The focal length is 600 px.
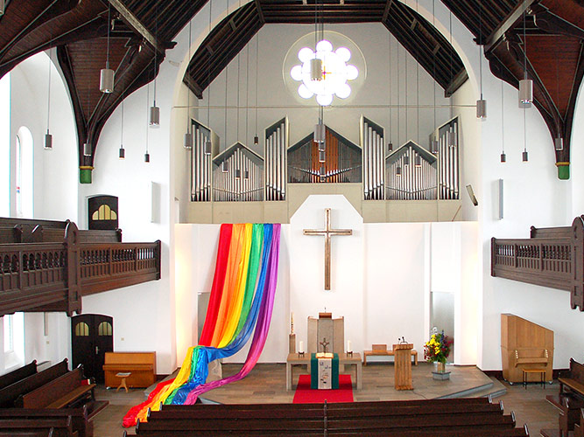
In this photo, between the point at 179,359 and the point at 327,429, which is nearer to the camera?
the point at 327,429

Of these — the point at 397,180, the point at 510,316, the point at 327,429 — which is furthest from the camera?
the point at 397,180

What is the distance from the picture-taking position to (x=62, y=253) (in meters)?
9.24

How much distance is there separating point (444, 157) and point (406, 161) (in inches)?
43.9

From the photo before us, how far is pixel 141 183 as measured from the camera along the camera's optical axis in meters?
13.9

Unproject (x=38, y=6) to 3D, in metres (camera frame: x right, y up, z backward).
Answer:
(-3.92, 3.29, -9.48)

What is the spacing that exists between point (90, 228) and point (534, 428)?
10.3 meters

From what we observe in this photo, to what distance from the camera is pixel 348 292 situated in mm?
14485

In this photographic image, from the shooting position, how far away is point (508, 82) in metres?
13.6

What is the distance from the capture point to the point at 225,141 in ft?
57.1

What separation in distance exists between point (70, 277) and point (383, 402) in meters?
5.08

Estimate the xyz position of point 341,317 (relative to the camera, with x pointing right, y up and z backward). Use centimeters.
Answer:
(119, -237, -1418)

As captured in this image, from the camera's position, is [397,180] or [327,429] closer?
[327,429]

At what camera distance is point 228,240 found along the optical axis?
14619 mm

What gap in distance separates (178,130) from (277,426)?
886cm

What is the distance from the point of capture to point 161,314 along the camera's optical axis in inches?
543

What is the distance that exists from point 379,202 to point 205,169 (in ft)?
15.5

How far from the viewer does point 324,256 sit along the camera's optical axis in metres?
14.5

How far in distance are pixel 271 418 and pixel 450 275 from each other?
7503 mm

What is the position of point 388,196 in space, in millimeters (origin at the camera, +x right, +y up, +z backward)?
(2587, 599, -15899)

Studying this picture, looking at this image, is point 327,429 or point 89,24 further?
point 89,24

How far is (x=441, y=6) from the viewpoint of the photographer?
13.4 meters

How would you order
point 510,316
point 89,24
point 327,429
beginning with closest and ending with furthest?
1. point 327,429
2. point 89,24
3. point 510,316
